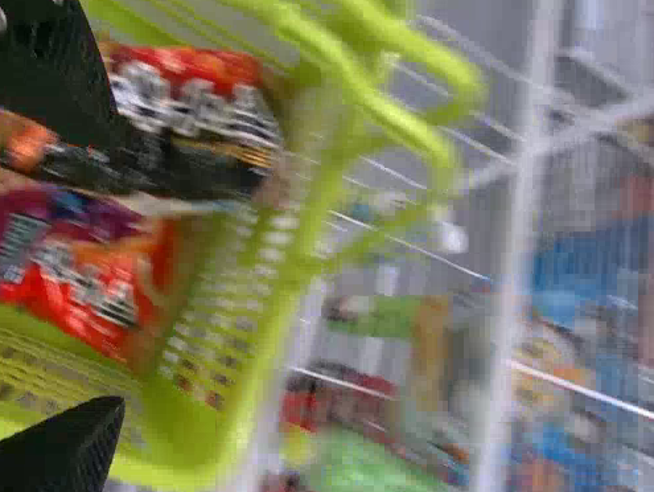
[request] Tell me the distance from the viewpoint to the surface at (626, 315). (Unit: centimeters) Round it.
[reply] Approximately 39 cm.
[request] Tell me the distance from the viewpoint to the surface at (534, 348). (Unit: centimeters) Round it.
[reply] Approximately 43 cm.
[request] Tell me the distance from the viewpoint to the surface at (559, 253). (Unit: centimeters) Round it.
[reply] Approximately 47 cm.
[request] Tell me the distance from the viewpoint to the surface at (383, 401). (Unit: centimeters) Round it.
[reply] Approximately 53 cm.
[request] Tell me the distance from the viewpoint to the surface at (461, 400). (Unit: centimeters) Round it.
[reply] Approximately 45 cm.
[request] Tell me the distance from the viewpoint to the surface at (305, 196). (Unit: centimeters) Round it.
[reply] Approximately 34 cm.
